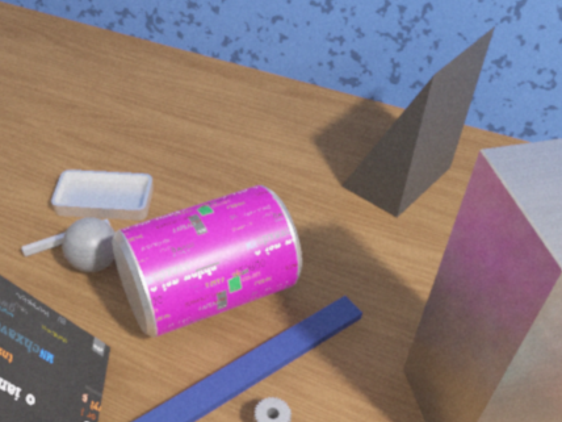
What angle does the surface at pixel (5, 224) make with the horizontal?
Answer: 0°
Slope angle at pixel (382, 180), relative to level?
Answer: 90°
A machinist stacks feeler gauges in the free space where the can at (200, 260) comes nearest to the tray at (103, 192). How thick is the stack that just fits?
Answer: 5.7 cm
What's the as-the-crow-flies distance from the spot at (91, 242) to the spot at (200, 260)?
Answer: 9.5 cm
